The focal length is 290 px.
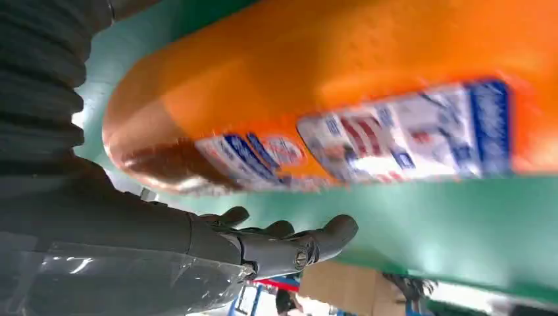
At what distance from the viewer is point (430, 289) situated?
2.086ft

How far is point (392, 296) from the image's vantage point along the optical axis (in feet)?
2.174

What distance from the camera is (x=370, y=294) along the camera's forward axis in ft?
2.052

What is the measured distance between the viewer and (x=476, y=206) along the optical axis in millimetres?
231

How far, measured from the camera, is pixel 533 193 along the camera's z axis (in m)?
0.189

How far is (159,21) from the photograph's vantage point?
0.474 ft

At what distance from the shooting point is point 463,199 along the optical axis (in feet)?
0.740

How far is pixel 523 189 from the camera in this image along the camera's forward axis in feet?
0.620
